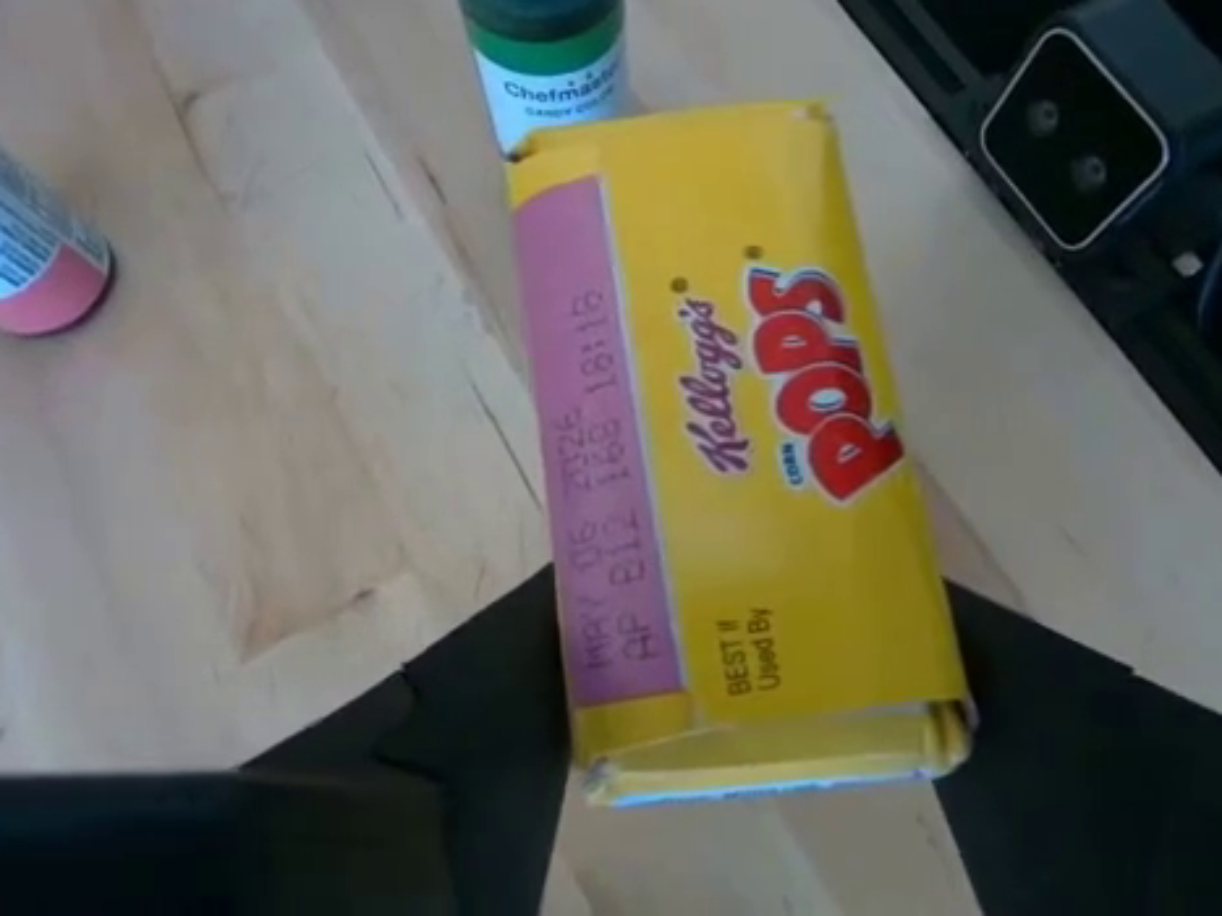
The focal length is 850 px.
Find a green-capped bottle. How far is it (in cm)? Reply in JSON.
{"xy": [542, 17], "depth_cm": 16.9}
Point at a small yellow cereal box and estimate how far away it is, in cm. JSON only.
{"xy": [765, 668], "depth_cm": 8.0}
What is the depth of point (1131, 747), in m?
0.062
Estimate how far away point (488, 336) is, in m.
0.226
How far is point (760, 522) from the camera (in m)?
0.085
